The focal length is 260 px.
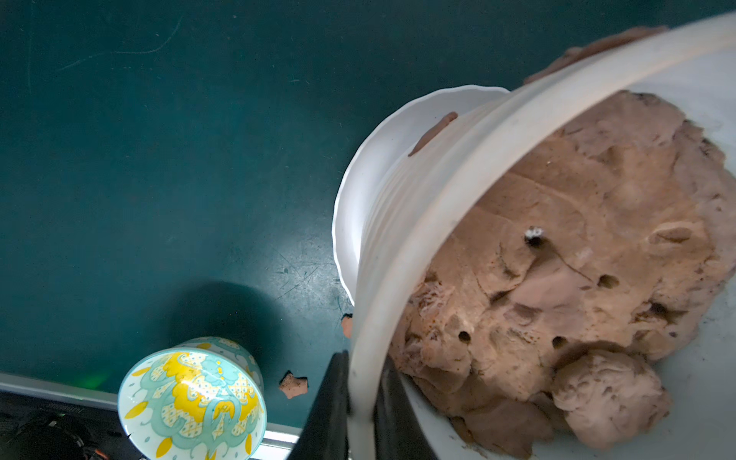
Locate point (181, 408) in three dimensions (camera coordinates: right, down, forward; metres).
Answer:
(-0.190, 0.180, 0.267)

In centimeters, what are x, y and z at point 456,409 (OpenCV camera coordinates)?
(4.7, 9.0, 13.2)

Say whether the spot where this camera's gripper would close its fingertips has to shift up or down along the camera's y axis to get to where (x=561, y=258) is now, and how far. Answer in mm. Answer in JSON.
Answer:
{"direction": "up", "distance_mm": 36}

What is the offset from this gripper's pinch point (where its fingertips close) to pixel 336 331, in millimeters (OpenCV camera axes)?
(-29, 54, 171)

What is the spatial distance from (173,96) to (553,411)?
0.332 m

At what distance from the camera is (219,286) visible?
0.833 ft

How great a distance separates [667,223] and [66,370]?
0.509 meters

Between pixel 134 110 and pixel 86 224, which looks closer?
pixel 134 110

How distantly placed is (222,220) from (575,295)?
0.260 metres

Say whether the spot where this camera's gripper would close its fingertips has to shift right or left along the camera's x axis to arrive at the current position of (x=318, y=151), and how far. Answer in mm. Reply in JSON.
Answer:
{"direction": "left", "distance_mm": 40}

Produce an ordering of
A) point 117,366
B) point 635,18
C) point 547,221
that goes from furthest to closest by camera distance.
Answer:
point 117,366 > point 635,18 > point 547,221

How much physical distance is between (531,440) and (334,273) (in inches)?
6.87

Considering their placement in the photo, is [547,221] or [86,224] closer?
[547,221]

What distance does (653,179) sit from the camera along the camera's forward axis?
0.339 feet

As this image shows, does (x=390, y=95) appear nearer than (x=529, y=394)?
No

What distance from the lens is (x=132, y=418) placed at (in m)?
0.238

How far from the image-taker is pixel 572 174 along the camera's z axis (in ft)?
0.352

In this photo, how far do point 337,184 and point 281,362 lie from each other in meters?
0.190

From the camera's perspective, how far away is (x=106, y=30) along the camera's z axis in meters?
0.200

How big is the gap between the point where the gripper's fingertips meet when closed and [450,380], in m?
0.059

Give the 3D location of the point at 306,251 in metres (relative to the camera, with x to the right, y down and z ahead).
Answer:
(-0.055, 0.025, 0.244)

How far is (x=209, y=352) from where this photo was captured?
0.216 meters

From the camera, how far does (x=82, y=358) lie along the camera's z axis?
10.90 inches

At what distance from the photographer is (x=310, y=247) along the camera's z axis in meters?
0.243

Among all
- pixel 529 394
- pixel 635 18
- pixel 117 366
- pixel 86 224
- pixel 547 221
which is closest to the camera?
pixel 547 221

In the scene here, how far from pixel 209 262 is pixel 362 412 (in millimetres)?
231

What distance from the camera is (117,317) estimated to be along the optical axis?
0.864ft
